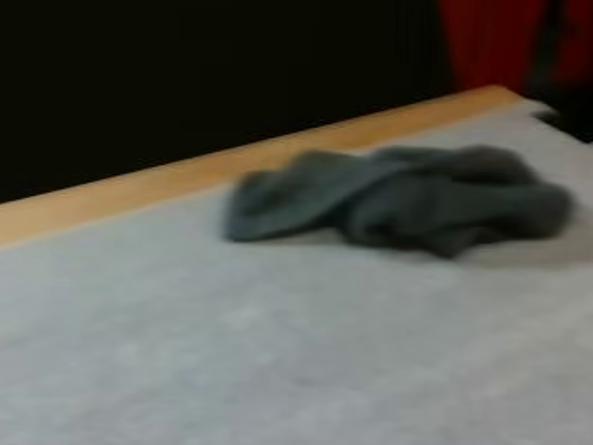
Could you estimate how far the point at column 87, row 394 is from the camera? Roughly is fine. About 53 centimeters
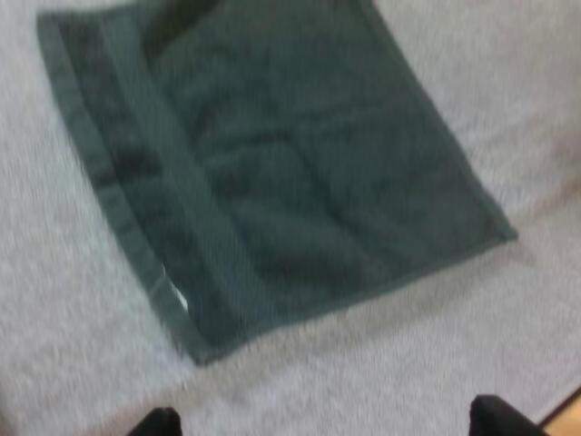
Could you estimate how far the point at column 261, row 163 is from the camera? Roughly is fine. About 37 centimeters
